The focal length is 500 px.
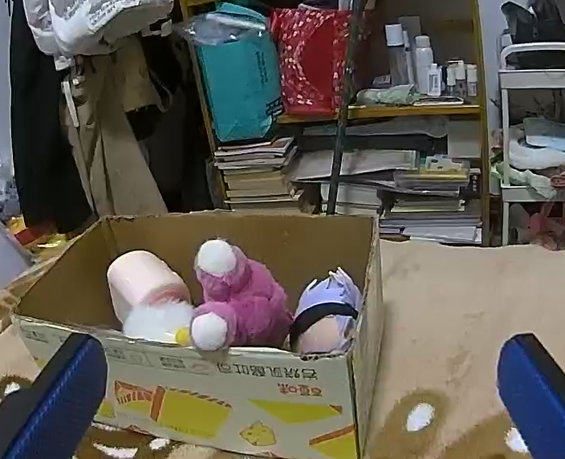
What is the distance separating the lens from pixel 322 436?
287 millimetres

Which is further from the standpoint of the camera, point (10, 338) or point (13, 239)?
point (13, 239)

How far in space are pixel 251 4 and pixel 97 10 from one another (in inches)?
15.27

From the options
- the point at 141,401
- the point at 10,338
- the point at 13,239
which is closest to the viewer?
the point at 141,401

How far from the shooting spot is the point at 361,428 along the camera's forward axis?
0.942 ft

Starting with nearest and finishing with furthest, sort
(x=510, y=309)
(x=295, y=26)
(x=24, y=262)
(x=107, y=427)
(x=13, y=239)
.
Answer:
(x=107, y=427)
(x=510, y=309)
(x=295, y=26)
(x=13, y=239)
(x=24, y=262)

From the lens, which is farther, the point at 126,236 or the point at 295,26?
the point at 295,26

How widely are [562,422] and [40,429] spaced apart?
0.094 meters

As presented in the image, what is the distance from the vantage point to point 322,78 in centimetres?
108.8

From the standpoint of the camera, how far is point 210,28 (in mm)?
1068

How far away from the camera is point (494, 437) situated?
292 millimetres

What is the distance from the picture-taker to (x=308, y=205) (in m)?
1.281

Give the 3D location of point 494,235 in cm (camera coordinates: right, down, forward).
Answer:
(51.3, 1.9, 112.5)

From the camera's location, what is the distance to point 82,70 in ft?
3.632

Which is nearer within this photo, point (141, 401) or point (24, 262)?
point (141, 401)

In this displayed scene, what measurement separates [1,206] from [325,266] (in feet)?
3.661

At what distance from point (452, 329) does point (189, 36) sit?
943 mm

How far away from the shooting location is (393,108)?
3.479 ft

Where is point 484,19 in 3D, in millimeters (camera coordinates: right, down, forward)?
(517, -535, 1116)

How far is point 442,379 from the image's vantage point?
354 mm

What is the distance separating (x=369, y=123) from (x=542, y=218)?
48.8 centimetres

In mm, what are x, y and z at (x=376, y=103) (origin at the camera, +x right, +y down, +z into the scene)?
(215, -288, 1094)

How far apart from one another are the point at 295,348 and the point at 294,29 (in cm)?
90.3
